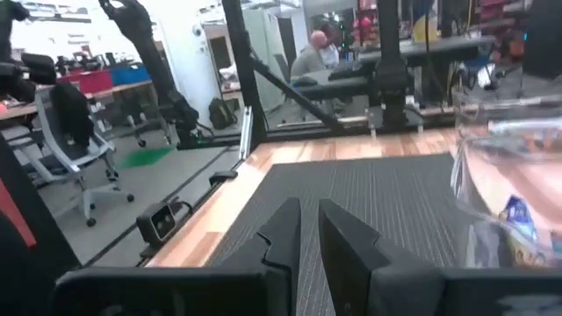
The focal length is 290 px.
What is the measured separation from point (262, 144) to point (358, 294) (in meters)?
0.749

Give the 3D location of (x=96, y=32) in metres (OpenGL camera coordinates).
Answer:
(-2.316, 1.597, -3.528)

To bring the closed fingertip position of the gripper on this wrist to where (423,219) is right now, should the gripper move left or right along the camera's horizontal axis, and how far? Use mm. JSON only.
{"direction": "right", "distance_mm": 179}

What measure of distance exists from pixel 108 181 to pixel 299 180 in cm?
312.8

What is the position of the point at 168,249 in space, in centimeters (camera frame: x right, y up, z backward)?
(-16.7, -13.2, -41.8)

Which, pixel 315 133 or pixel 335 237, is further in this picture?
pixel 315 133

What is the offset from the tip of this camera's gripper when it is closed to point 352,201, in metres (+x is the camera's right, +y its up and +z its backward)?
(0.101, -0.047, -0.343)

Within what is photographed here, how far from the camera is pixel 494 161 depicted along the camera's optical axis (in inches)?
18.94

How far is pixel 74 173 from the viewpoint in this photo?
87.28 inches

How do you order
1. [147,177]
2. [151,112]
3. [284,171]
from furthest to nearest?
[151,112]
[147,177]
[284,171]

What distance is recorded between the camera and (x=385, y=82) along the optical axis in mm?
665

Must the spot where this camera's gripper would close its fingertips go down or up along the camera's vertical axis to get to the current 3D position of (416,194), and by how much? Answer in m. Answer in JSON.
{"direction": "down", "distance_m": 0.034}

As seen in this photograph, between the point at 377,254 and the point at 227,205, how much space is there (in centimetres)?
46.4

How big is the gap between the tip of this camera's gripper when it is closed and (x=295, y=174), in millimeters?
477

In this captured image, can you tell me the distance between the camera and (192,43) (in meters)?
3.935

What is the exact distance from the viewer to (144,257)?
1.335 feet

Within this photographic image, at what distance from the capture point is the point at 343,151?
651 mm

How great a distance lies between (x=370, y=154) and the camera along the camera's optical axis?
0.609 m

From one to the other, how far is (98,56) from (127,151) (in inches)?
51.09

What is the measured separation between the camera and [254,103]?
772 millimetres

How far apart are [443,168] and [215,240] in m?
0.401

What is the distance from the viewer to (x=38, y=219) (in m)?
1.583

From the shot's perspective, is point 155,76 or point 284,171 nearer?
point 284,171

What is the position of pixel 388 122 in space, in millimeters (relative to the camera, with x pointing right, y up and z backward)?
(260, 92, -695)

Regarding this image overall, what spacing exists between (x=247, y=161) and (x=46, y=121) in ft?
7.106

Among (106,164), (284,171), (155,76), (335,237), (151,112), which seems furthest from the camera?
(151,112)

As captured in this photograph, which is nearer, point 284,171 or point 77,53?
point 284,171
